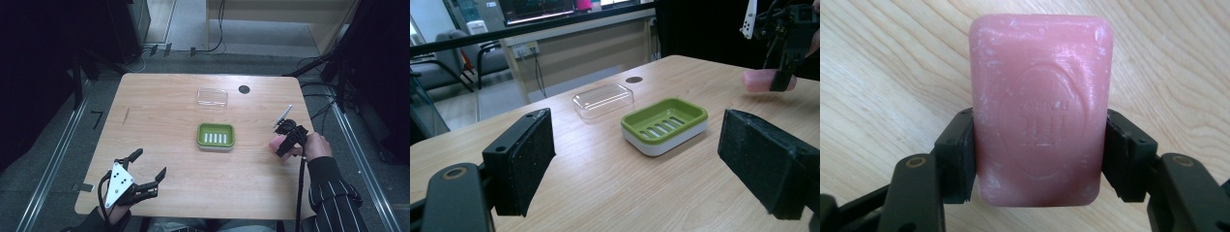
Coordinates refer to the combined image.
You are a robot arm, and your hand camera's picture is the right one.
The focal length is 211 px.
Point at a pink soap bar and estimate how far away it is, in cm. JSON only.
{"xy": [1040, 109], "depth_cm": 7.2}
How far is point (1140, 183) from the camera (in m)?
0.072
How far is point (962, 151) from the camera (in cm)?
6.7
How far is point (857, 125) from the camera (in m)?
0.133
